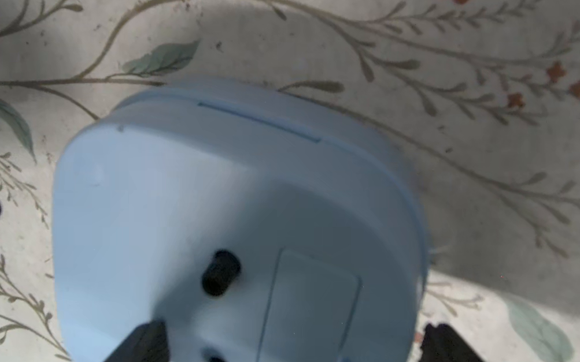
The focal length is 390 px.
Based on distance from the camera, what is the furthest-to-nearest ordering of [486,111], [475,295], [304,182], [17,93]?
1. [17,93]
2. [475,295]
3. [486,111]
4. [304,182]

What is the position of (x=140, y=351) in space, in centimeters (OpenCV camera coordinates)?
(-3.2, 3.3, 8.9)

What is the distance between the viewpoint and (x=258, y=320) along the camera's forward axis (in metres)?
0.09

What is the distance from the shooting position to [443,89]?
96 mm

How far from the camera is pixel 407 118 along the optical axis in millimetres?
102

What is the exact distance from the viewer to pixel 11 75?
13.8 centimetres

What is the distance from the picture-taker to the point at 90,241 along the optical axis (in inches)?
3.71

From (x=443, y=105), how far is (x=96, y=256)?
91 millimetres

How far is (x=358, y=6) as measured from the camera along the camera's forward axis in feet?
0.31

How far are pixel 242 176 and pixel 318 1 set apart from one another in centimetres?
4.9

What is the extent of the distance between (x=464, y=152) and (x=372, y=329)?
0.05 m

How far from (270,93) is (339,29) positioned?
0.079 feet

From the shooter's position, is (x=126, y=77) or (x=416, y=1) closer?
(x=416, y=1)

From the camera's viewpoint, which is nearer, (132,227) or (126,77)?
(132,227)

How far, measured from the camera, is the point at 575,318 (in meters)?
0.11

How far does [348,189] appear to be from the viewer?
7.7 centimetres

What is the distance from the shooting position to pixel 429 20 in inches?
3.54

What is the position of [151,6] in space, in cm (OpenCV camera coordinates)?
(-4.1, -4.9, 11.0)

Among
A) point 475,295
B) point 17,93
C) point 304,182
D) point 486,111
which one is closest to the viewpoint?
point 304,182

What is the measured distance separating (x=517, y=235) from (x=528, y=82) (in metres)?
0.04

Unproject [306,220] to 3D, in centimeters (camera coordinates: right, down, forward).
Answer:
(0.3, 0.6, 7.7)

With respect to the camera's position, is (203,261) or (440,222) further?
(440,222)
